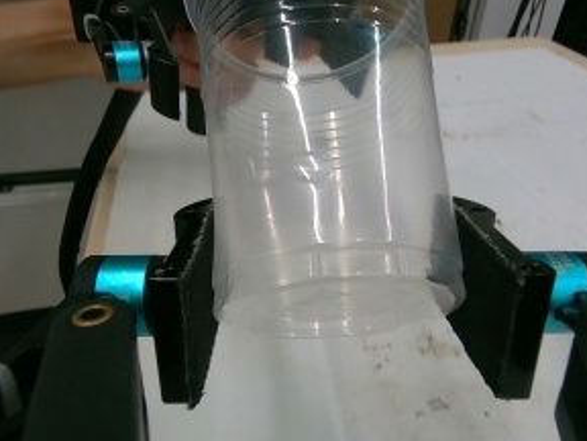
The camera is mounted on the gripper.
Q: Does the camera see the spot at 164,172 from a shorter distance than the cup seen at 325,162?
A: no
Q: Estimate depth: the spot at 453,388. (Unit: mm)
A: 208 millimeters
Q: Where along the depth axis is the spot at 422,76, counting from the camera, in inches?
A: 3.7 inches
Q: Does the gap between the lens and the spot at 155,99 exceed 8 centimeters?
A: yes
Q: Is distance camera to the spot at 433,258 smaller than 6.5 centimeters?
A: no
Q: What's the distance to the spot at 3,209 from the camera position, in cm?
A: 134.3 centimeters
